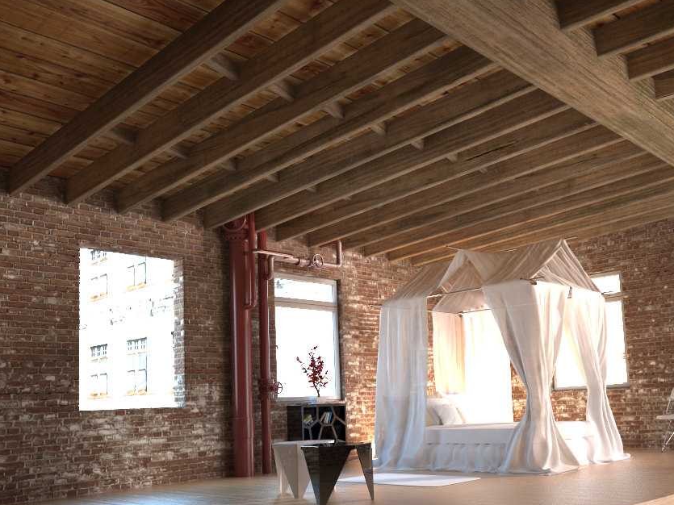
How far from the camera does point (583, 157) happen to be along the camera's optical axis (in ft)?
26.5

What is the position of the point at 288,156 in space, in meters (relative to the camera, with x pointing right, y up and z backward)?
(-0.48, 0.93, -7.15)

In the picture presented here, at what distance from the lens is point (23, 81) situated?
5904mm

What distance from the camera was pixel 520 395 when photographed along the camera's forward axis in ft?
37.7

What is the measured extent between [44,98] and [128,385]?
25.8m

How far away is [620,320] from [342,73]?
22.4 ft

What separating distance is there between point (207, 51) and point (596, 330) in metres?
5.97

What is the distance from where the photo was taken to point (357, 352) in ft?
34.9

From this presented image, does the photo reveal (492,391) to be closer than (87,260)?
Yes

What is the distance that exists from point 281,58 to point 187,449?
4.91 meters

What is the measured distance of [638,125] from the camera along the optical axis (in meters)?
6.21

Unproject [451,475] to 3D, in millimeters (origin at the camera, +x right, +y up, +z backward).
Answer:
(1260, -2434, -7540)

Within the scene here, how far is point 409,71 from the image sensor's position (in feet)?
20.1

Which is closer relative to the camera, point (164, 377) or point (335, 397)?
point (335, 397)

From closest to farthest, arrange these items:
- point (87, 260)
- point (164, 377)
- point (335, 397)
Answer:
point (335, 397) < point (164, 377) < point (87, 260)

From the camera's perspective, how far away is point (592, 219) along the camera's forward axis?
34.0ft

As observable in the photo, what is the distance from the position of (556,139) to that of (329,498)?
161 inches

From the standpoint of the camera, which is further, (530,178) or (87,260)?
(87,260)

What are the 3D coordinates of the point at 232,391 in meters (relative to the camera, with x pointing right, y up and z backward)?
(-1.30, -1.73, -8.78)

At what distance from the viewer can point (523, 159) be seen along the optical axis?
795cm

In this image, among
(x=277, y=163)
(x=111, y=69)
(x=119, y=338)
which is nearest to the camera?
(x=111, y=69)

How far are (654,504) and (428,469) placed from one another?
357 cm

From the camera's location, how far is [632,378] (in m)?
10.2
